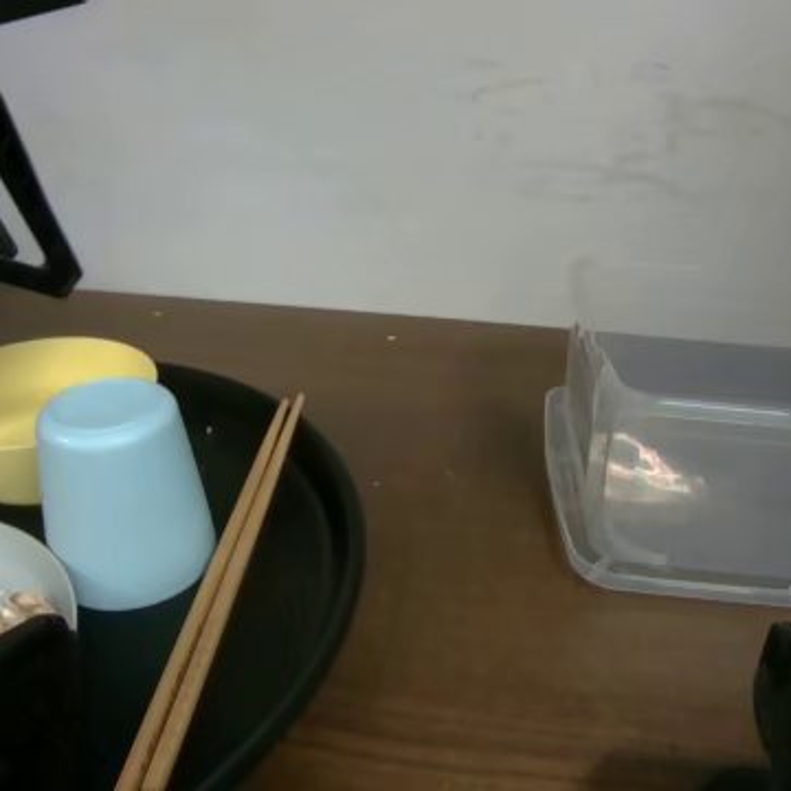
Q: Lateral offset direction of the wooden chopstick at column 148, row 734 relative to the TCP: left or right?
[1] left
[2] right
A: [1]
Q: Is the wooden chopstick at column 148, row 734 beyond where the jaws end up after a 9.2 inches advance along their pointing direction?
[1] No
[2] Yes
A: [1]
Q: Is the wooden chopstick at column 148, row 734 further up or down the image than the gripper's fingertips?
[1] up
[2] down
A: [2]
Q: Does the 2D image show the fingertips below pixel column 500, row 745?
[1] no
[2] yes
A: [1]
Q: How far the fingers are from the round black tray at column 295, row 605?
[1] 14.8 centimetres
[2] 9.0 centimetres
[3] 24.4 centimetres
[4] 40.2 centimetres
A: [3]
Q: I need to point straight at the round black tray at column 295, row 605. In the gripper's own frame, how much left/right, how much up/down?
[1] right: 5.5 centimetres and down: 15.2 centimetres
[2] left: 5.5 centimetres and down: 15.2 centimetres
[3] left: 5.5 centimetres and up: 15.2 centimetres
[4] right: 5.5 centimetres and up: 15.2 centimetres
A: [2]
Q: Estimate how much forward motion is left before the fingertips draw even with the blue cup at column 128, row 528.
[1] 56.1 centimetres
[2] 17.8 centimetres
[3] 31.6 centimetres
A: [2]
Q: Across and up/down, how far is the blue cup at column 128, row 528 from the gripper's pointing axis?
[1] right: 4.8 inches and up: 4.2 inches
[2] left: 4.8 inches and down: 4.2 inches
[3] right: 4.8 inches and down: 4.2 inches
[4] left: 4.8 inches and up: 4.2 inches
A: [2]
